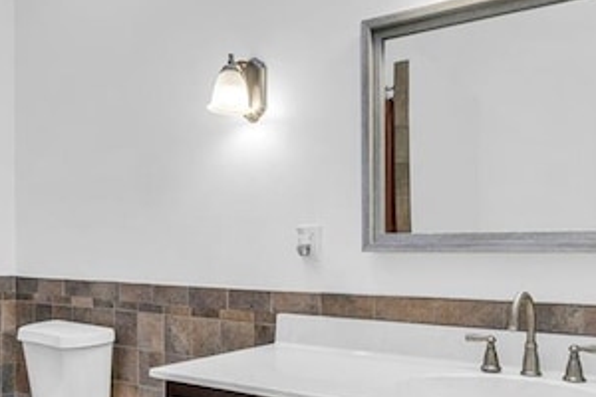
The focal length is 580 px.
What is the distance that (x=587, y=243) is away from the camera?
1.44 metres

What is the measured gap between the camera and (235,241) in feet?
7.12

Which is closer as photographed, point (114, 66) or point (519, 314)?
point (519, 314)

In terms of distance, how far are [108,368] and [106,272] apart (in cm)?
41

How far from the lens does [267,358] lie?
175 cm

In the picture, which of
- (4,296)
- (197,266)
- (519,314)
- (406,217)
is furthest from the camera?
(4,296)

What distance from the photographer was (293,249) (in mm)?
2009

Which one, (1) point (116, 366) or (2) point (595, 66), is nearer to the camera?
(2) point (595, 66)

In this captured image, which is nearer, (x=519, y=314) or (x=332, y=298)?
(x=519, y=314)

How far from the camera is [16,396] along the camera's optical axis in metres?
2.95

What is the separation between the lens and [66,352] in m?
2.36

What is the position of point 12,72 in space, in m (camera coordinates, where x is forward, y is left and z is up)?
(3.12, 1.41, 0.61)

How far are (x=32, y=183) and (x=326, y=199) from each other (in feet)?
5.67

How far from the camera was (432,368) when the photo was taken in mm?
1580

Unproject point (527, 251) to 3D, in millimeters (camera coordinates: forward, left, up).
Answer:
(1534, -634, -147)

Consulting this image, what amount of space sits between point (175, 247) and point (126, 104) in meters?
0.68

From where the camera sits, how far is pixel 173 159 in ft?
7.86

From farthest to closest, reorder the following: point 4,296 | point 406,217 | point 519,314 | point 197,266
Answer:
point 4,296 > point 197,266 > point 406,217 > point 519,314

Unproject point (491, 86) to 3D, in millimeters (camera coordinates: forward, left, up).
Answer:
(1678, -564, 318)

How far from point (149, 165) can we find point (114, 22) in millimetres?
674

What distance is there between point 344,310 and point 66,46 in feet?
6.25

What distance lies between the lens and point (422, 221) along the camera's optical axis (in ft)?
5.72

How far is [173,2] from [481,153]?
56.8 inches
